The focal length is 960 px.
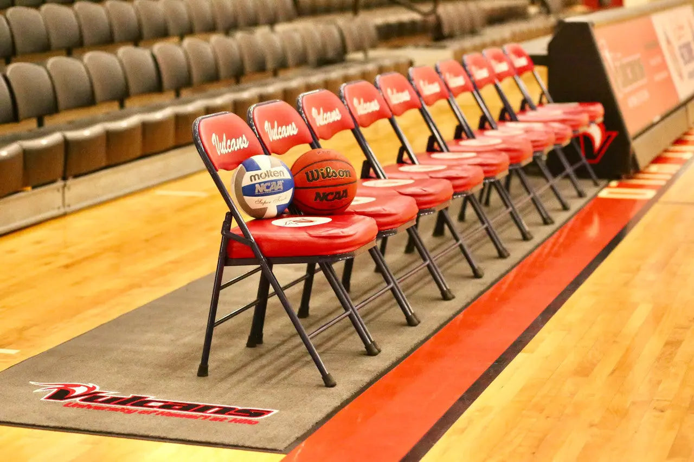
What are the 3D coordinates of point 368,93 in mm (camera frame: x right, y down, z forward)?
(101, -650, 4516)

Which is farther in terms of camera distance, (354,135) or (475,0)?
(475,0)

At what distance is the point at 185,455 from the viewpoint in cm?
271

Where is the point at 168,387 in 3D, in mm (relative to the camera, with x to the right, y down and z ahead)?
(-600, 526, 3211)

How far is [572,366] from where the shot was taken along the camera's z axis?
131 inches

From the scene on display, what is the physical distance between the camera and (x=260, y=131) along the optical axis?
3.66 metres

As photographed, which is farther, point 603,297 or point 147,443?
point 603,297

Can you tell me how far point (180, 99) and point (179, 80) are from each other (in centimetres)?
18

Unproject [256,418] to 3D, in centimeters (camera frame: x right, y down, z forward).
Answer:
(-28, 58, 294)

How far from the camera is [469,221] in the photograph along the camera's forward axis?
5598 millimetres

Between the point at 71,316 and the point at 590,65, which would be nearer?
the point at 71,316

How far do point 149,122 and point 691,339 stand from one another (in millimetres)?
4149

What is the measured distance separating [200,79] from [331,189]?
14.3 ft

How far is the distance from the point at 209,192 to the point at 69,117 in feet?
4.54

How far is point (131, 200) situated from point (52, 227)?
807 mm

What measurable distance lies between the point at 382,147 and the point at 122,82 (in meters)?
2.35

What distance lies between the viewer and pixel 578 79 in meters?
6.59

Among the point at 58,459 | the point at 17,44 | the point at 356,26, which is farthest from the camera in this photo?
the point at 356,26

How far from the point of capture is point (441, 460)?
2650 millimetres

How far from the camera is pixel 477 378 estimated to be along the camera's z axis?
10.7ft

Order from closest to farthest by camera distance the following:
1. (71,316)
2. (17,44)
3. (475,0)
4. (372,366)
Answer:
(372,366) < (71,316) < (17,44) < (475,0)

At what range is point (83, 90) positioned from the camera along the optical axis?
638cm

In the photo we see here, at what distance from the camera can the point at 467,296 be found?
4148 mm
